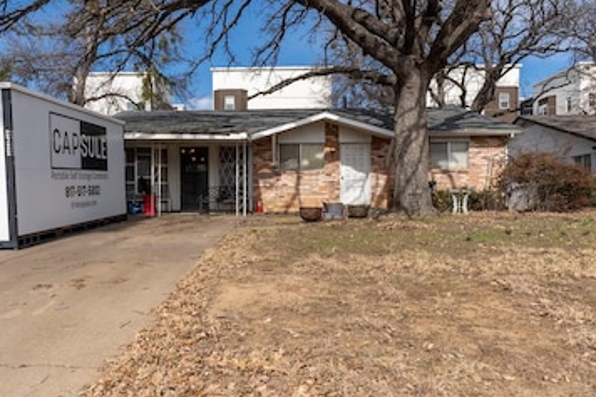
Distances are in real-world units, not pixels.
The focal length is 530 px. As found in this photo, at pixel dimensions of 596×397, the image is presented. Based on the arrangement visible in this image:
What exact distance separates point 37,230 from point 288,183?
8531mm

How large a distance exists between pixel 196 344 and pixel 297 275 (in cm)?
268

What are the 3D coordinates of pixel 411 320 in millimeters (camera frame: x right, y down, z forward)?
(1030, 1133, 4932)

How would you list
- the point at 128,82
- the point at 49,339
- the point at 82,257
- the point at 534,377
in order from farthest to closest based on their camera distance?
the point at 128,82, the point at 82,257, the point at 49,339, the point at 534,377

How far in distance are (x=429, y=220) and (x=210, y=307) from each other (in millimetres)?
8385

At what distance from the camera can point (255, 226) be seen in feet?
41.5

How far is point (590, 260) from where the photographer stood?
25.3ft

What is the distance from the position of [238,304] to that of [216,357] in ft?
5.09

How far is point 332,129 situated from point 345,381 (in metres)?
13.9

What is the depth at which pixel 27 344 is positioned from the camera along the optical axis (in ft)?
14.7

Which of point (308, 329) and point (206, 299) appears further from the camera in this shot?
point (206, 299)

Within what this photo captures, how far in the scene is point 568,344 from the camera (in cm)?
434

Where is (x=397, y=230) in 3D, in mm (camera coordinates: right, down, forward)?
(2041, 670, 11119)

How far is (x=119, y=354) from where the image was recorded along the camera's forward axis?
4.25 m

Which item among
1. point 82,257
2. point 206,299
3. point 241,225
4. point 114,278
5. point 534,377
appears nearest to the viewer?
point 534,377

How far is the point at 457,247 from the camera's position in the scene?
29.5ft

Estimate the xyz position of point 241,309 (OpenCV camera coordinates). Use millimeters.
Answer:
(-587, 1138, 5364)

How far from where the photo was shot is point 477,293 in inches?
235

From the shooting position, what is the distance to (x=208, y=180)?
17.8 meters

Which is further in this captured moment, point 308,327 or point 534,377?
point 308,327

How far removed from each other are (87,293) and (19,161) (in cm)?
433

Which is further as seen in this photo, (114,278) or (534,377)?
(114,278)

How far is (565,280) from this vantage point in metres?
6.56
